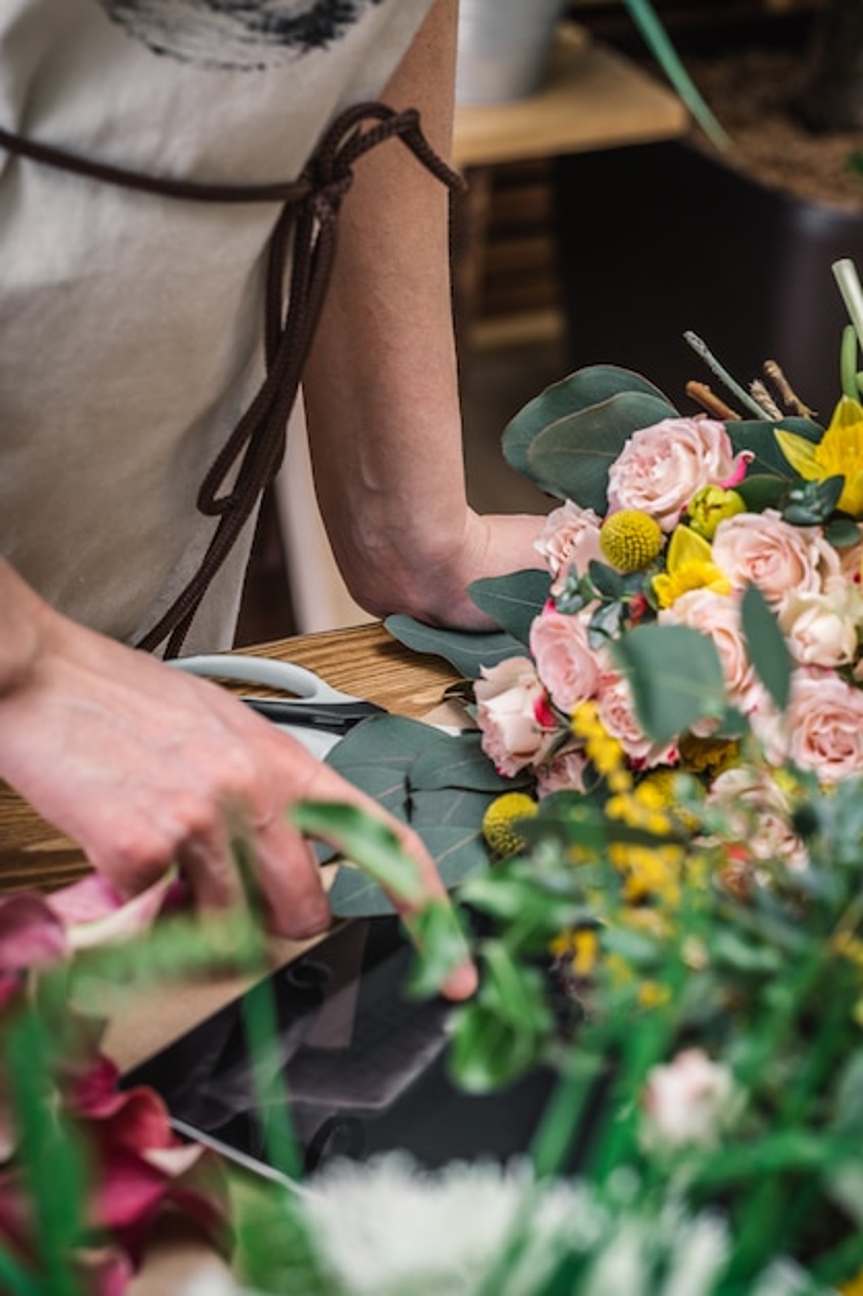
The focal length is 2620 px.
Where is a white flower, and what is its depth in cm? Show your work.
Location: (688, 1102)
Opposite edges: (657, 1145), (715, 1063)
Size in the image = sqrt((715 - 657)**2 + (1145 - 1063)**2) = 100 px
Actual size ~ 2.8 cm
Distance from the camera = focal length * actual size / size in the image = 2620 * 2.8 / 100 = 73.4 cm
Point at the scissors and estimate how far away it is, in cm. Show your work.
Location: (294, 711)
Opposite edges: (176, 657), (381, 715)
Size in the image = sqrt((381 - 176)**2 + (715 - 657)**2) = 213 px
Actual size ~ 8.6 cm
Distance from the camera = focal length * actual size / size in the image = 2620 * 8.6 / 213 = 105.8 cm
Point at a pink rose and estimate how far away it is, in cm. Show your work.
Location: (775, 555)
Opposite edges: (715, 539), (839, 572)
Size in the image = sqrt((839 - 715)**2 + (572 - 539)**2) = 128 px
Actual size ~ 4.6 cm
Distance from the camera = focal length * actual size / size in the image = 2620 * 4.6 / 128 = 94.2 cm
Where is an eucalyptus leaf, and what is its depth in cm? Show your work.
Location: (570, 404)
Opposite edges: (503, 439), (636, 373)
Size in the image = sqrt((636 - 503)**2 + (439 - 373)**2) = 148 px
Actual size ~ 5.9 cm
Distance from the camera = focal length * actual size / size in the image = 2620 * 5.9 / 148 = 104.4 cm
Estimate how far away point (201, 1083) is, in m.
0.869
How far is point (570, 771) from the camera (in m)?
0.975
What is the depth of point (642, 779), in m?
0.963
